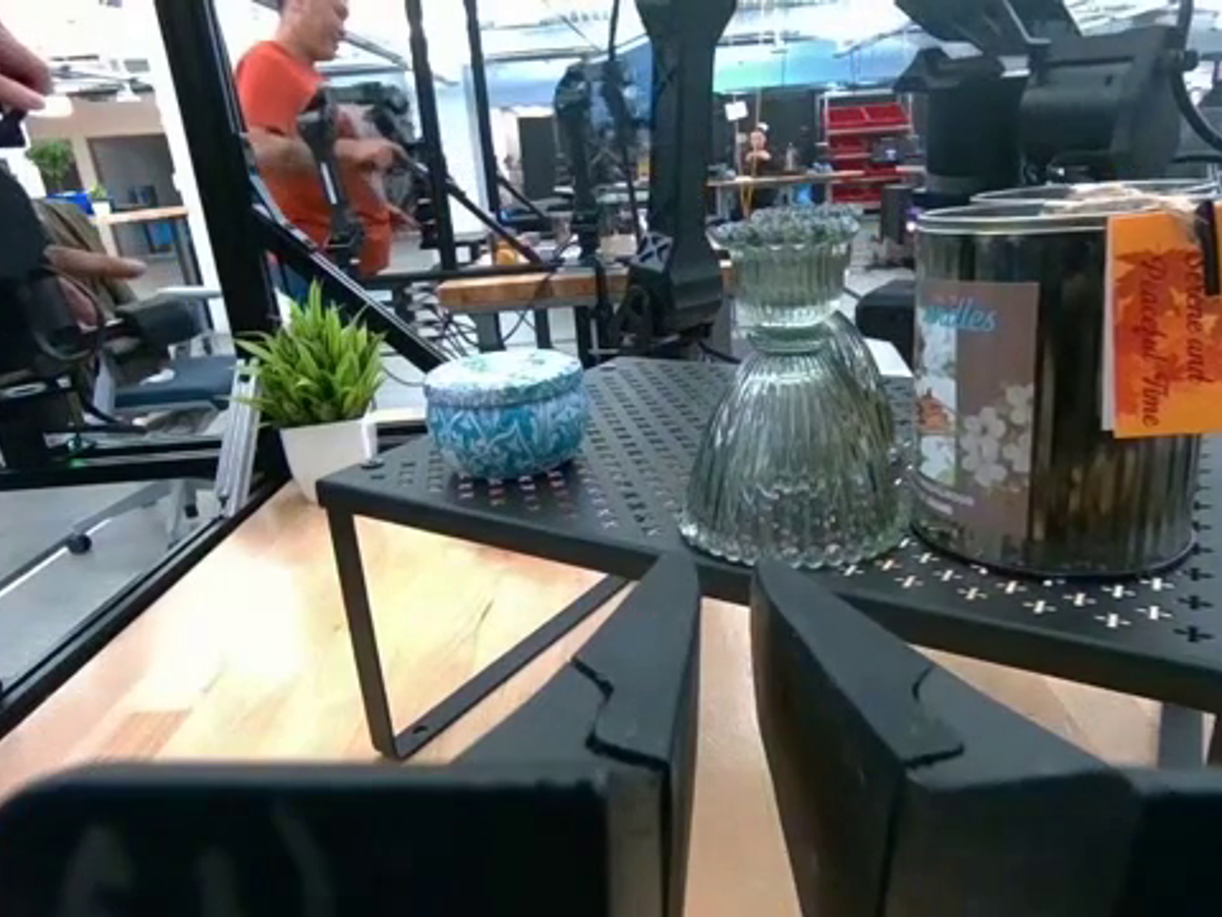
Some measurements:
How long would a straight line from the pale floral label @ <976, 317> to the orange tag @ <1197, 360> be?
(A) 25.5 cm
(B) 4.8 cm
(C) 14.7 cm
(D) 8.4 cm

(B)

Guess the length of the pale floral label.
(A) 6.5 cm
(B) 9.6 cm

(A)

